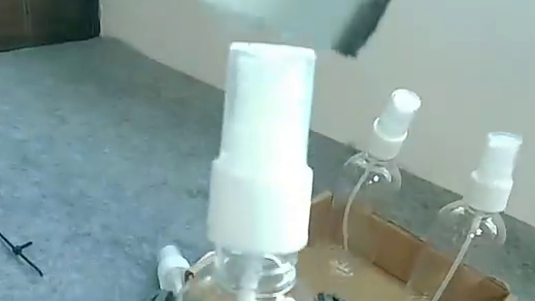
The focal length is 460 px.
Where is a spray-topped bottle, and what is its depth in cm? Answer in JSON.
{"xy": [368, 184], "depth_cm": 30.9}
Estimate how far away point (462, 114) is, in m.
0.45
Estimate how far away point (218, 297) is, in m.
0.11
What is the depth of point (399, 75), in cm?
47.0
